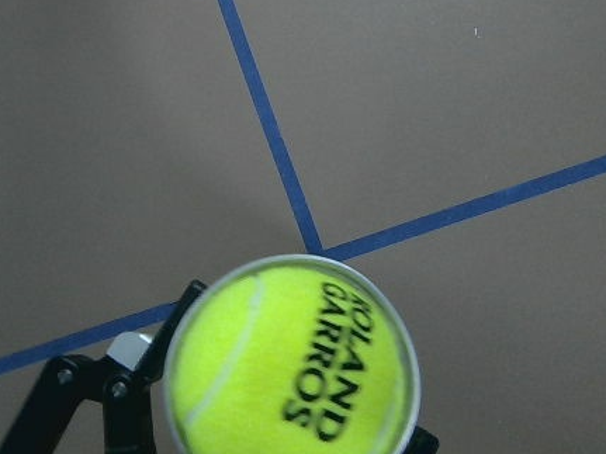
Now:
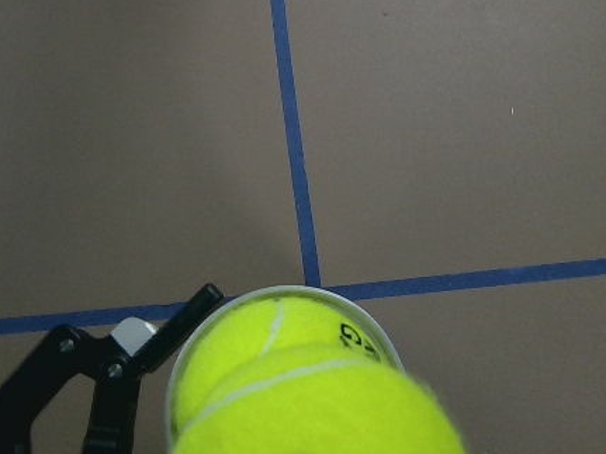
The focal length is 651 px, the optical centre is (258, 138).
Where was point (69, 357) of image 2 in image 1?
[70, 387]
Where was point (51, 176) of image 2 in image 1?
[26, 200]
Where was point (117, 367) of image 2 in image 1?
[120, 385]
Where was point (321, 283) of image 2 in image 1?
[322, 246]
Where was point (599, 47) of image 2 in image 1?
out of view
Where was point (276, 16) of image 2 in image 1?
out of view
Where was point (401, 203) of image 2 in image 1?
[384, 148]
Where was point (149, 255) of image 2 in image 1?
[143, 257]
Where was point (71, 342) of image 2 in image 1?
[68, 371]
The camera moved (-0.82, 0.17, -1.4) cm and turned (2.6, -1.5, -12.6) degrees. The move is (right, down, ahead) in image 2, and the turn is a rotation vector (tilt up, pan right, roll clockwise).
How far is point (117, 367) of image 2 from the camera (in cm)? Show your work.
Same point in image 1: (120, 385)
Lens distortion: small
Corrected for the turn = (120, 385) rotated by (-2.6, 1.5, 12.6) degrees = (81, 383)
Shift in x = 81 − 117 = -36 px
Pixels from centre = 81 − 258 = -177 px
Depth = (focal length × move right − pixels from centre × move ahead) ÷ shift = (651 × (-0.82) − (-177) × (-1.4)) ÷ (-36) = (-533.82 − 247.8) ÷ (-36) = -781.62 ÷ (-36) = 21.7 cm
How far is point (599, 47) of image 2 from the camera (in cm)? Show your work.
Same point in image 1: out of view, so can't triangulate
Depth ≈ 43.7 cm
